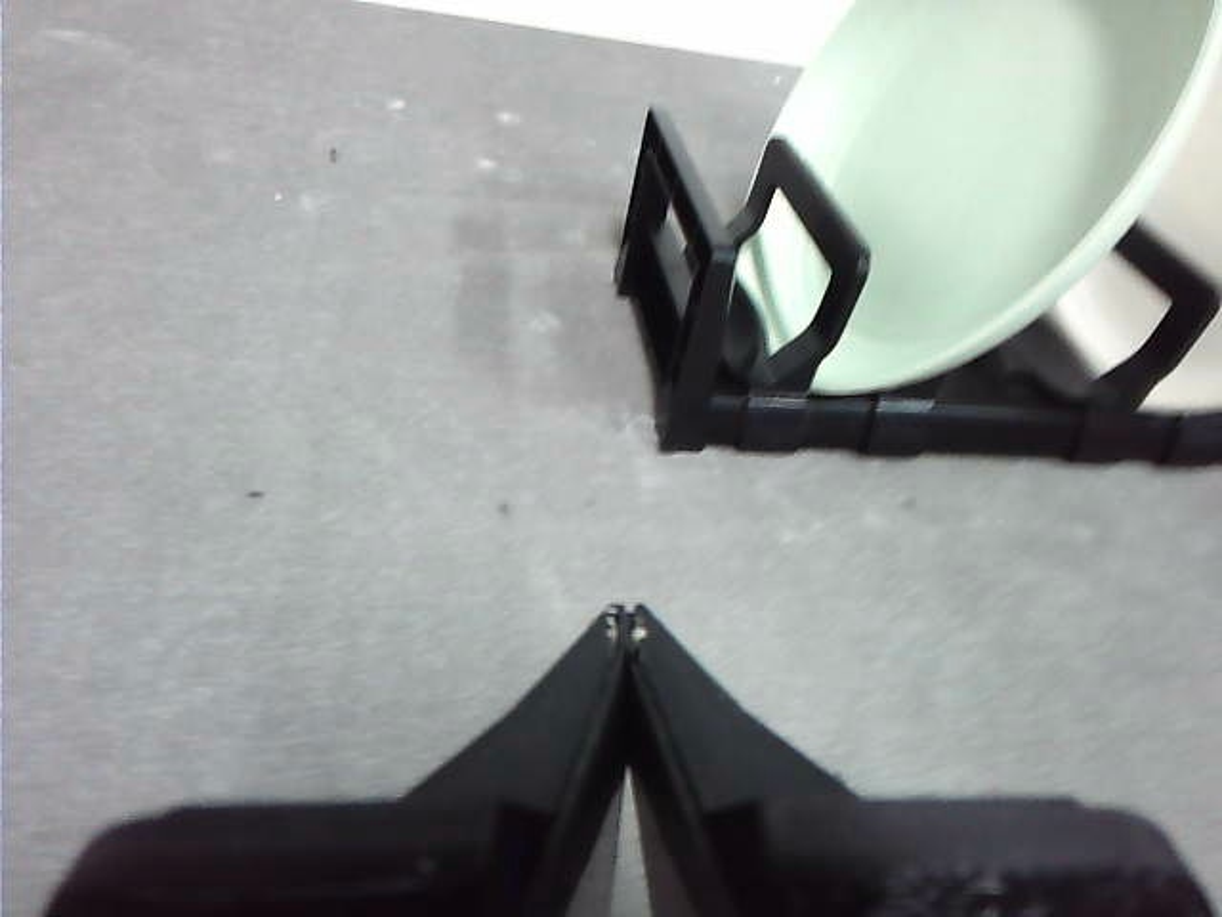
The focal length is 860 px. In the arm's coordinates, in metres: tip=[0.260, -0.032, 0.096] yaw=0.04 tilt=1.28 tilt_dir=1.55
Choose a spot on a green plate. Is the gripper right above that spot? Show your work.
Green plate: at (972, 180)
Going straight down, the gripper lands at: (544, 906)
Gap right in the image ≈ 0.125 m
Gap up in the image ≈ 0.223 m
Image right, in the arm's axes = (cos(yaw), sin(yaw)) = (cos(0.04), sin(0.04)) = (0.999, 0.040)
Image up, in the arm's axes = (-sin(yaw), cos(yaw)) = (-0.040, 0.999)
Move = gap right × image right + gap up × image up = 0.125 × (0.999, 0.040) + 0.223 × (-0.040, 0.999) = (0.116, 0.228) m
Target = tip + move = (0.260, -0.032) + (0.116, 0.228) = (0.376, 0.196) m
Distance to move = √(0.116² + 0.228²) = 0.256 m
Lined up (within 0.02 m)? 0.256 ≥ 0.02, so no
